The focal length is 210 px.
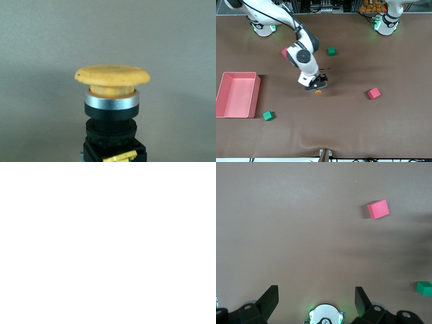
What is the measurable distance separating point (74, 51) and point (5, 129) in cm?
13.1

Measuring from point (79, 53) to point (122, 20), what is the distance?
2.44 inches

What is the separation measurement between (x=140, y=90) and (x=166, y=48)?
0.182 ft

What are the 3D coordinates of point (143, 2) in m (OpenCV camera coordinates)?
(0.039, -0.087, 0.231)

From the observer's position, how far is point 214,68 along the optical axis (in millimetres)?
224

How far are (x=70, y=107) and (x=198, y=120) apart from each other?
14.8cm

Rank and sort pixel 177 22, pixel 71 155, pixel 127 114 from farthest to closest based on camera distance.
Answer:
pixel 71 155, pixel 177 22, pixel 127 114

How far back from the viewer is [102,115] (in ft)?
0.34

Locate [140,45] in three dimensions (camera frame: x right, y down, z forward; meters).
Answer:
(0.037, -0.040, 0.234)

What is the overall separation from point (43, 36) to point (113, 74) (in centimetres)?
17.3

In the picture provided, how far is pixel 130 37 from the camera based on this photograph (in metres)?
0.23

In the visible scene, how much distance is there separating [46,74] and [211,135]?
0.20 metres

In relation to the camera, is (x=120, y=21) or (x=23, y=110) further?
(x=23, y=110)

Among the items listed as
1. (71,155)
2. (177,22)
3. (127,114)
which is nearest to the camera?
(127,114)

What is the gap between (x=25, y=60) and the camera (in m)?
0.25

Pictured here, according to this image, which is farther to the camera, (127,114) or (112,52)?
(112,52)

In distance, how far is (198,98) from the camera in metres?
0.23

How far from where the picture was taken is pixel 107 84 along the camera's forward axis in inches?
3.92

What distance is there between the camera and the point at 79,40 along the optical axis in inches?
9.52

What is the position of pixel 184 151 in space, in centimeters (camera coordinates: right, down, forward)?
(8.9, 8.1, 23.2)

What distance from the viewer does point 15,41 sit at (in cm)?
25.4

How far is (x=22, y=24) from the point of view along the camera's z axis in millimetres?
252

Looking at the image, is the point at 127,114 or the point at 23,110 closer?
the point at 127,114
